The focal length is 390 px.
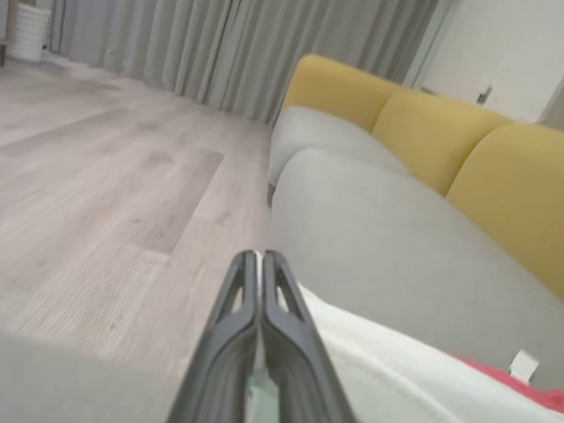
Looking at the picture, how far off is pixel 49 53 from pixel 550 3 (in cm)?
347.8

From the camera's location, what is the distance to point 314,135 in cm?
168.1

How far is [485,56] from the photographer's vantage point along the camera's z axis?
221.0 cm

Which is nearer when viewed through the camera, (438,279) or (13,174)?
(438,279)

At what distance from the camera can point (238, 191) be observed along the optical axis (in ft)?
5.693

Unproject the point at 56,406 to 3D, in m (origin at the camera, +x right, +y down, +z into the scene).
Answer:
(-0.139, 0.121, 0.221)

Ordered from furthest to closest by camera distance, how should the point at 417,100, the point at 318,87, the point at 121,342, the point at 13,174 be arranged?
1. the point at 318,87
2. the point at 417,100
3. the point at 13,174
4. the point at 121,342

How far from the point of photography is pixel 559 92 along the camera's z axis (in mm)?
1579

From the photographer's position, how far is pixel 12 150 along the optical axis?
4.343ft

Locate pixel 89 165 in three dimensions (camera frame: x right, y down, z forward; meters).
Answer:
(-0.732, -0.174, 1.431)

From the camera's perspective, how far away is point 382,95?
2.550 m

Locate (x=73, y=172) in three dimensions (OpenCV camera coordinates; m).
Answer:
(-0.742, -0.141, 1.333)

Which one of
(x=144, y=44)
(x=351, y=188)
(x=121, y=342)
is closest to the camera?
(x=121, y=342)

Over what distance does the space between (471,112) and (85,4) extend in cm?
309.6

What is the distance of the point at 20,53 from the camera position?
99.25 inches

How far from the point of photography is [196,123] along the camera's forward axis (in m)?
2.657

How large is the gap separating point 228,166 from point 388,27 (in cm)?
213.3

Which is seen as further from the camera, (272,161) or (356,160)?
(272,161)

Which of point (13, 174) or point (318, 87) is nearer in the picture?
point (13, 174)

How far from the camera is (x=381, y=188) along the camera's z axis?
1.037 meters

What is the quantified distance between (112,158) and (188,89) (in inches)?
78.89

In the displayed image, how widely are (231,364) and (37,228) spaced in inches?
43.30

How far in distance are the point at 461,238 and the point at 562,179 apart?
35.9cm
